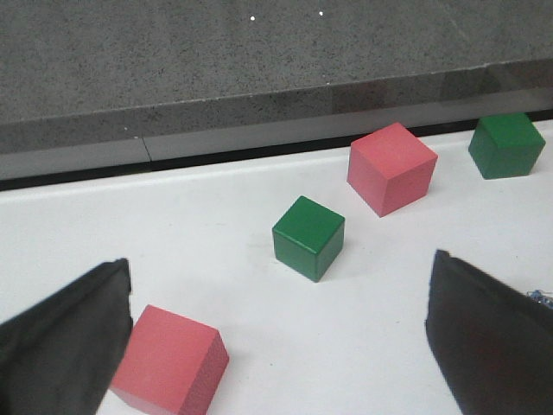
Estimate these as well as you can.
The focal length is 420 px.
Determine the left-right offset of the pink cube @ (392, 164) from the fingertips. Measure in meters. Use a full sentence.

The side-to-side move that centers the gripper on the pink cube @ (392, 164) is 0.114 meters right.

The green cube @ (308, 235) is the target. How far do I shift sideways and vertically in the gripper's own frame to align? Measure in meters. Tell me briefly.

It's 0.031 meters right and 0.096 meters down.

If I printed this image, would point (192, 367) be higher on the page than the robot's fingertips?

No.

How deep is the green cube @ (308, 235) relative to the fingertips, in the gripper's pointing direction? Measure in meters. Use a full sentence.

The green cube @ (308, 235) lies ahead of the gripper tips, along the gripper axis, by 0.237 meters.

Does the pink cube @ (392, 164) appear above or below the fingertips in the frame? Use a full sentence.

In the frame, the pink cube @ (392, 164) is above the fingertips.

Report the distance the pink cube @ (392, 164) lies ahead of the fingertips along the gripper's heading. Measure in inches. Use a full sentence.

Counting only the direction the gripper points, the pink cube @ (392, 164) is ahead of the jaw tips by 11.3 inches.

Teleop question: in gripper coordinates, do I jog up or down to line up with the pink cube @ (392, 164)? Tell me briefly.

Shift down.

